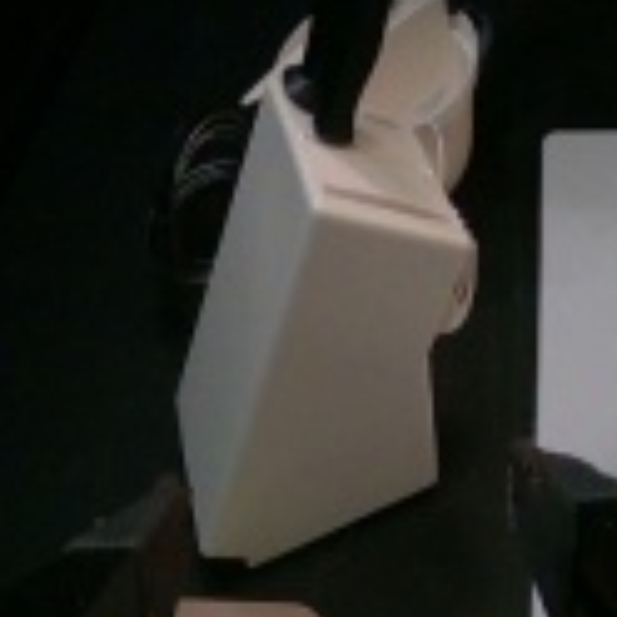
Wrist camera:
How much farther from the viewer is pixel [166, 136] than pixel [529, 181]? Answer in a sentence.
Answer: The depth of pixel [166, 136] minus the depth of pixel [529, 181] comes out to 10.8cm.
Which is the more distant of pixel [400, 345] and pixel [609, 315]? Answer in a sentence.
Answer: Between pixel [609, 315] and pixel [400, 345], the one that lies farther from the camera is pixel [609, 315].
Tell me which of pixel [102, 276] and pixel [490, 594] sits nearer to the lens. Answer in a sentence.
Answer: Between pixel [102, 276] and pixel [490, 594], the one more in the foreground is pixel [490, 594].
Not the pixel distance, the real one: how far is pixel [380, 485] from pixel [529, 181]? Answer in a sentence.
Answer: The vector from pixel [380, 485] to pixel [529, 181] has a length of 19.6cm.
